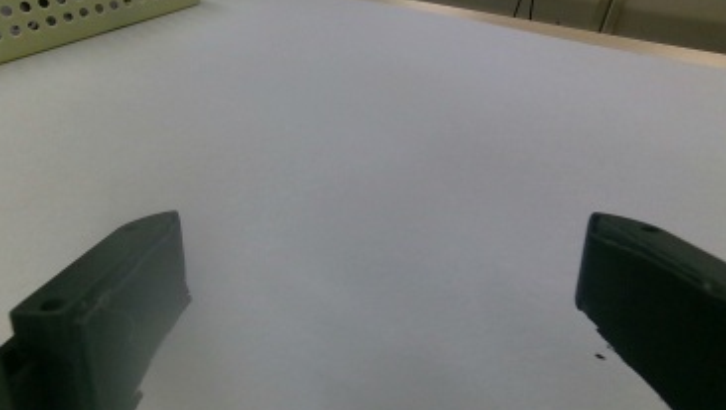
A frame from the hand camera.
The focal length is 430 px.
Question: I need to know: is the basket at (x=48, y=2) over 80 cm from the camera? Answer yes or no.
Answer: No.

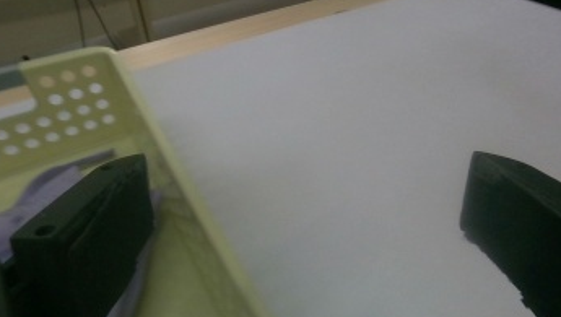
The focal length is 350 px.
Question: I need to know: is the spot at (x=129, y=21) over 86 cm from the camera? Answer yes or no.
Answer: Yes.

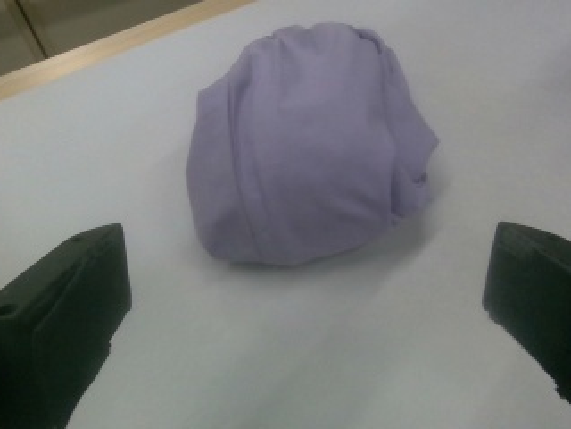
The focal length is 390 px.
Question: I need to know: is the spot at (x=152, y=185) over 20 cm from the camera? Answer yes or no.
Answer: Yes.

